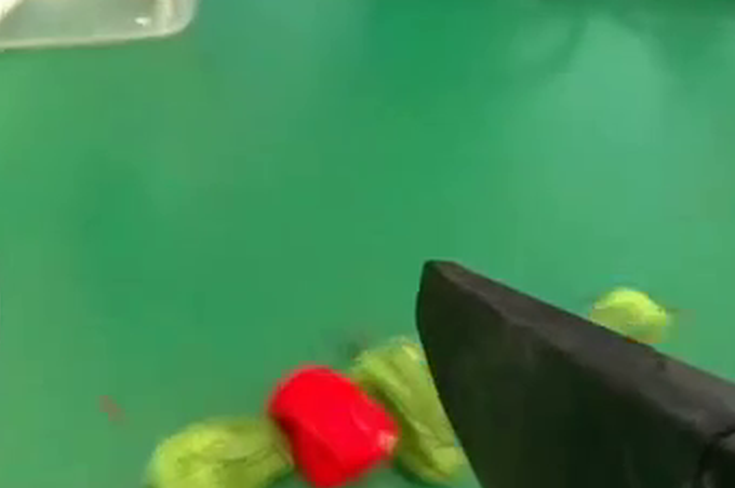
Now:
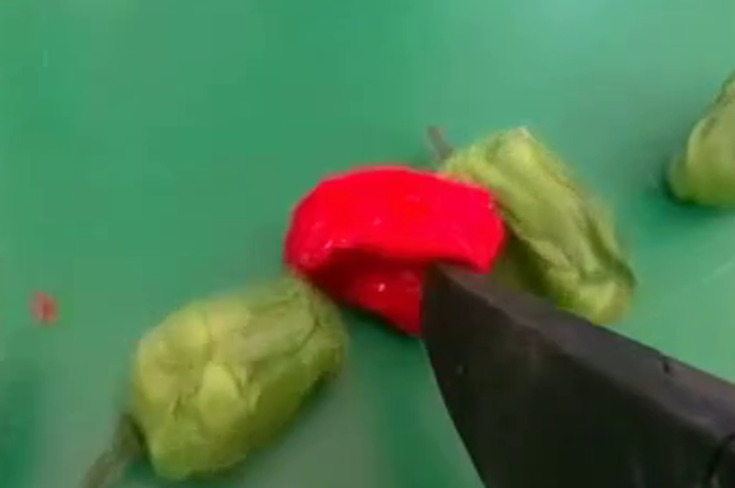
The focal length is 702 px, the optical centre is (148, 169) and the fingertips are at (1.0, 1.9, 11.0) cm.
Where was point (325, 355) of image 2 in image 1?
[276, 471]
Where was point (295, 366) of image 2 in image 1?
[255, 472]
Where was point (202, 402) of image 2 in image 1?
[192, 482]
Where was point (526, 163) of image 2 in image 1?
[410, 364]
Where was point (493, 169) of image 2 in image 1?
[393, 366]
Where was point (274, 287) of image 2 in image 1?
[249, 418]
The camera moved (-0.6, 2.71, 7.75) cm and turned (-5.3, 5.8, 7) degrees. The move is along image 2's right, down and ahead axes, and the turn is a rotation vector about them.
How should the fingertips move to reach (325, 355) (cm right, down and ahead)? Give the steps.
Match in image 1: (276, 471)
Lens distortion: small
Corrected for the turn = (276, 471) rotated by (5.3, -5.8, -7) degrees = (231, 380)
Parallax in x = 231 - 325 = -94 px
Pixels from centre = 231 - 148 = 83 px
Depth = (focal length * move right - pixels from centre * move ahead) / parallax = (702 * (-0.6) - 83 * 7.75) / (-94) = (-421.2 - 643.25) / (-94) = -1064.45 / (-94) = 11.3 cm
Right of the camera = (x - centre x) * depth / focal length = (325 - 148) * 11.3 / 702 = 2.8 cm
Down from the camera = (y - centre y) * depth / focal length = (355 - 169) * 11.3 / 702 = 3.0 cm
From the fingertips = (right, down, depth) - fingertips = (2.8, 3.0, 11.3) - (1.0, 1.9, 11.0) = (1.8, 1.1, 0.3) cm
Between the fingers? maybe
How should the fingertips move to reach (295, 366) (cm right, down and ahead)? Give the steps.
Match in image 1: (255, 472)
Lens distortion: small
Corrected for the turn = (255, 472) rotated by (5.3, -5.8, -7) degrees = (211, 384)
Parallax in x = 211 - 295 = -84 px
Pixels from centre = 211 - 148 = 63 px
Depth = (focal length * move right - pixels from centre * move ahead) / parallax = (702 * (-0.6) - 63 * 7.75) / (-84) = (-421.2 - 488.25) / (-84) = -909.45 / (-84) = 10.8 cm
Right of the camera = (x - centre x) * depth / focal length = (295 - 148) * 10.8 / 702 = 2.3 cm
Down from the camera = (y - centre y) * depth / focal length = (366 - 169) * 10.8 / 702 = 3.0 cm
From the fingertips = (right, down, depth) - fingertips = (2.3, 3.0, 10.8) - (1.0, 1.9, 11.0) = (1.3, 1.1, -0.2) cm
Between the fingers? maybe
